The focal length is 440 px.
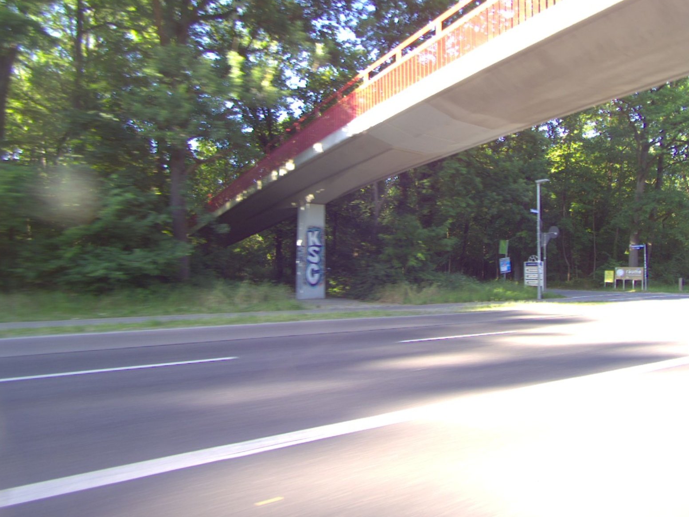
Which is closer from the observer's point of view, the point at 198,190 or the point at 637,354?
the point at 637,354

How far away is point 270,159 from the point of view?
61.3ft

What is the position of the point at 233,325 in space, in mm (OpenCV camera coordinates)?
(-2247, 1297, 8922)

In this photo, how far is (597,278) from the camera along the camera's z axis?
3188 centimetres

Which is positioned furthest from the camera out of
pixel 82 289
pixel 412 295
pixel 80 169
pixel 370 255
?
pixel 370 255

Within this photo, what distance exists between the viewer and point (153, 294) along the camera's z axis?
46.7ft

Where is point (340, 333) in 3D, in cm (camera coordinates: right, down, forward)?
(-8, 137, 829)

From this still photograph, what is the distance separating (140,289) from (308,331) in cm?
823

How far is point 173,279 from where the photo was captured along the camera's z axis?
16.1 metres

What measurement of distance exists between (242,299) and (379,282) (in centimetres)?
696

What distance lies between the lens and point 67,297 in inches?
526

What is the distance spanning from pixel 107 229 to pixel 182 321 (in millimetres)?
6676

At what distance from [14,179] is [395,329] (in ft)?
36.5

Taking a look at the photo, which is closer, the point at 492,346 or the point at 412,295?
the point at 492,346

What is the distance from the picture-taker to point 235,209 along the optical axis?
950 inches

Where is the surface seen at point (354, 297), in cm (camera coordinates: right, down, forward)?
(44, 160, 1873)

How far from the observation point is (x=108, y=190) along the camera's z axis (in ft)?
46.5

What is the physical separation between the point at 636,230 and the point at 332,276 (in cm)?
2184

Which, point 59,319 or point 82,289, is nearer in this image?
point 59,319

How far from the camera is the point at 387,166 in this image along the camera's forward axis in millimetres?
16851

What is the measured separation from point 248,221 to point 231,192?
404 centimetres

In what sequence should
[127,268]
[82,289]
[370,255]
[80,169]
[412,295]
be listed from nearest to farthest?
[82,289] → [80,169] → [127,268] → [412,295] → [370,255]

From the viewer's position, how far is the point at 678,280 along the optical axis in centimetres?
3285
